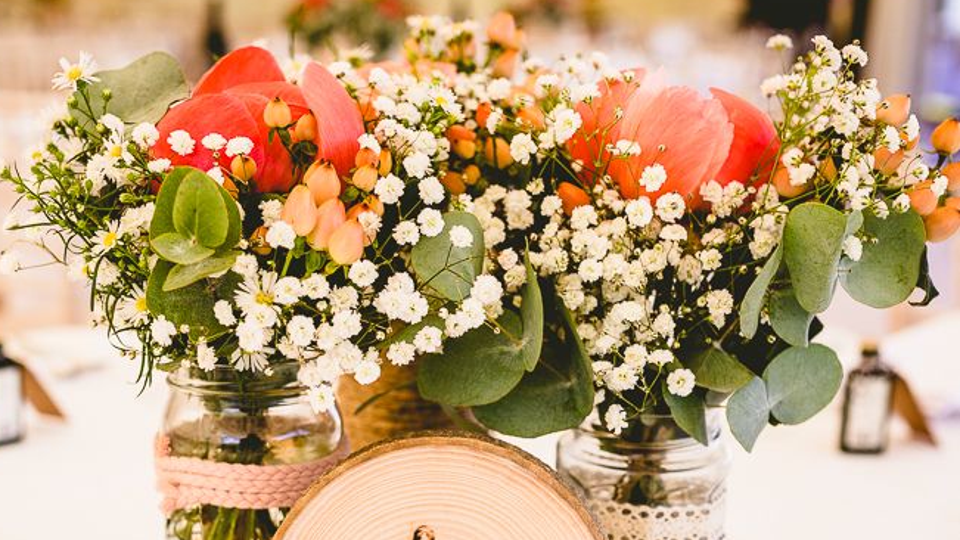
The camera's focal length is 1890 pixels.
Relative to the camera, the floral arrangement at pixel column 494, row 220 sits at a depth of 80.2 cm.
From the lens, the brown paper tag on bottle at pixel column 912, row 412 is about 131.3 cm away.
The distance from the camera to the pink twine wrapped around jar at pixel column 235, row 480 comes out to 81.1 cm.
